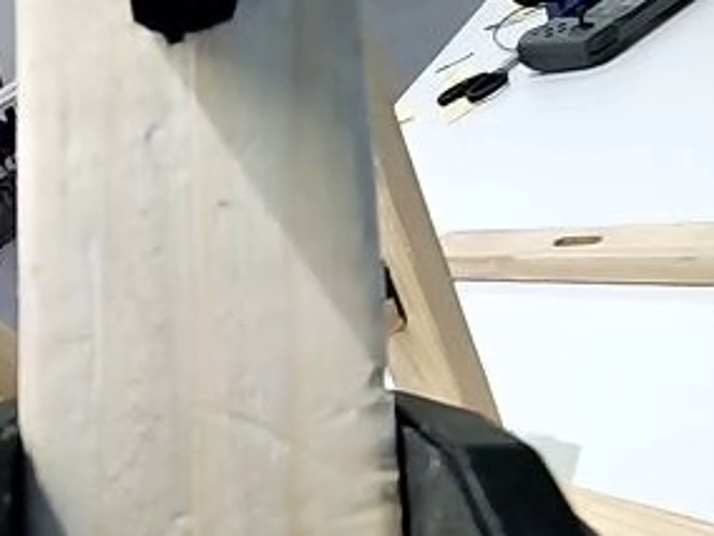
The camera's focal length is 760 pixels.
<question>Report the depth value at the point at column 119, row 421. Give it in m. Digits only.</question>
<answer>0.078</answer>
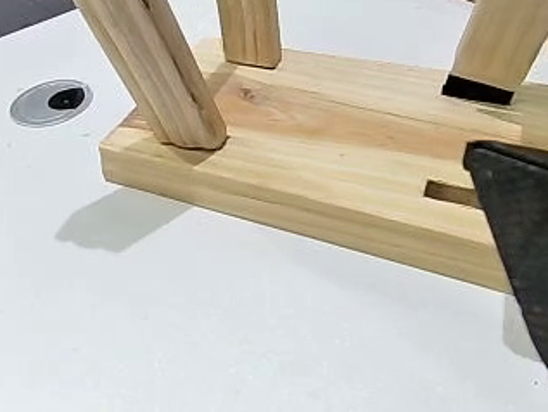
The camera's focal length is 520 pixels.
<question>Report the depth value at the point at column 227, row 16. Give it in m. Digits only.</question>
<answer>0.304</answer>
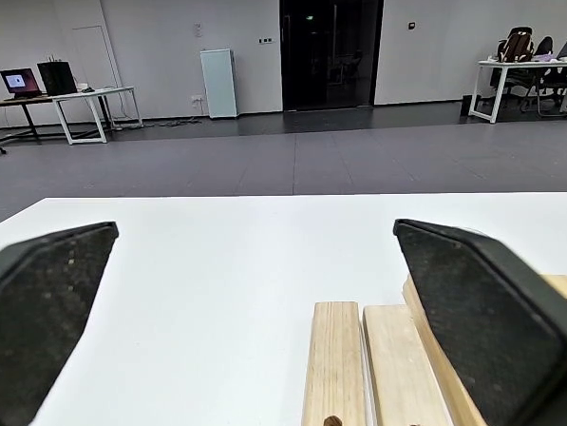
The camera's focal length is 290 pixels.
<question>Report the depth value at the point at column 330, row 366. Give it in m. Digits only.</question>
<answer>0.213</answer>
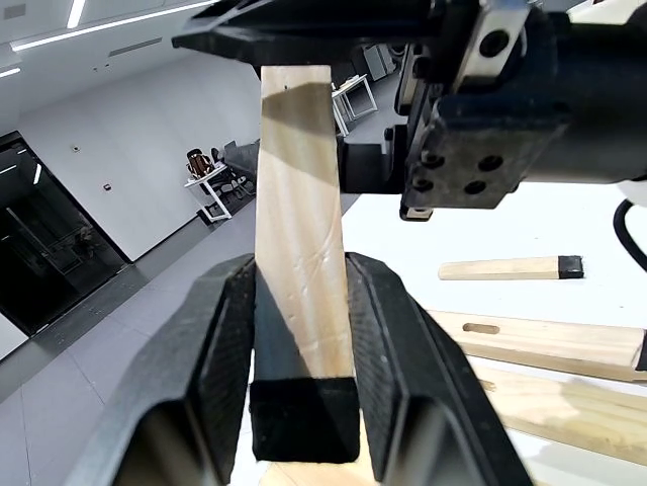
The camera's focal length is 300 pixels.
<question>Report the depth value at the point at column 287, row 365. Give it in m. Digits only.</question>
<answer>0.084</answer>
